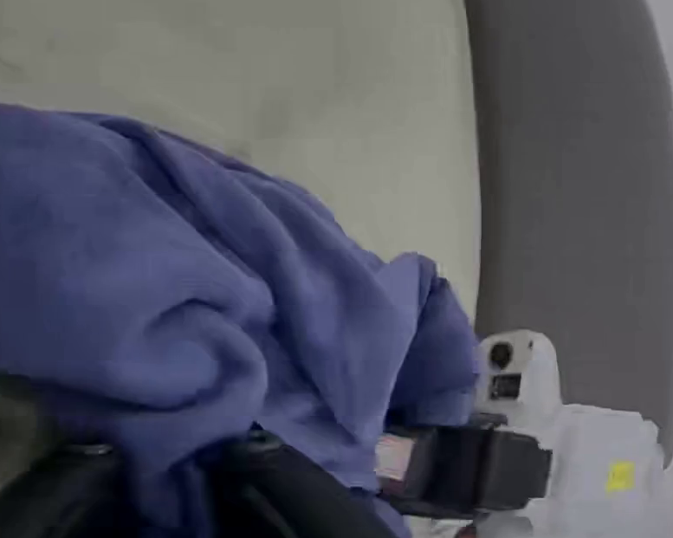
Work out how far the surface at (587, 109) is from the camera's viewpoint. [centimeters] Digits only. 103.0
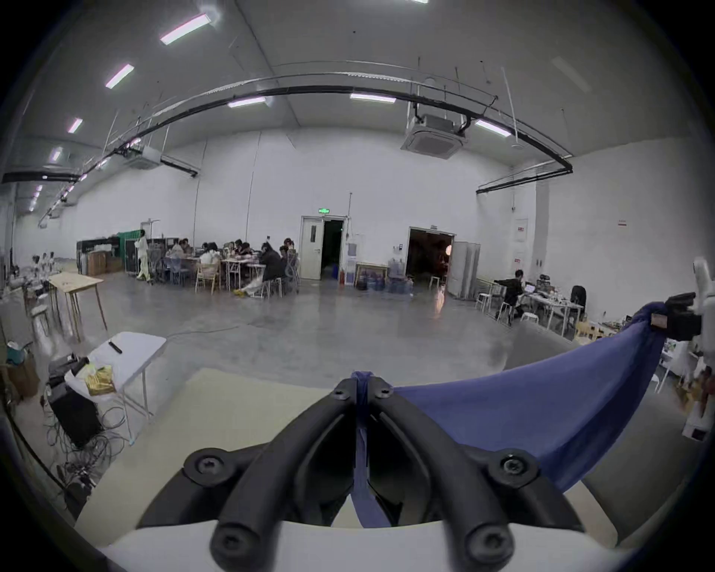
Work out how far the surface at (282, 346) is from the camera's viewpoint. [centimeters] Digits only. 251.6
